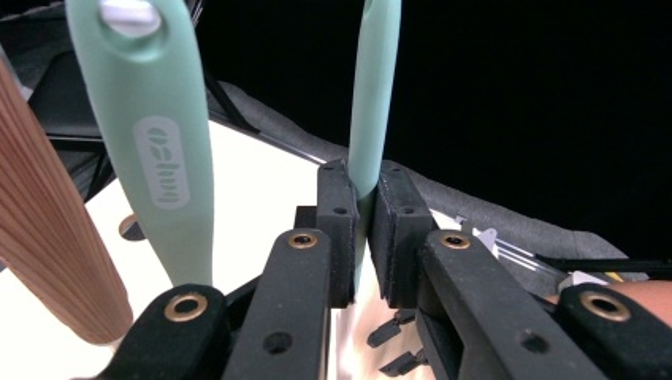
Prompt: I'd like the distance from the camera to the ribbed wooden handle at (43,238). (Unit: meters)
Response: Roughly 0.073 meters.

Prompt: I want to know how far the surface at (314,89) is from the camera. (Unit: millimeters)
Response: Roughly 1444 millimeters.

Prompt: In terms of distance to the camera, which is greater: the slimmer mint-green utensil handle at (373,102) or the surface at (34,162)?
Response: The slimmer mint-green utensil handle at (373,102).

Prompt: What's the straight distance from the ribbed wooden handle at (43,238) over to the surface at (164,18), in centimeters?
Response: Roughly 5.7 centimeters.

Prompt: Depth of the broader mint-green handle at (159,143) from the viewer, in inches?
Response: Roughly 2.4 inches.

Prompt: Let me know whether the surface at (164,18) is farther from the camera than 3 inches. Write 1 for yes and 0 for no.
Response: 0

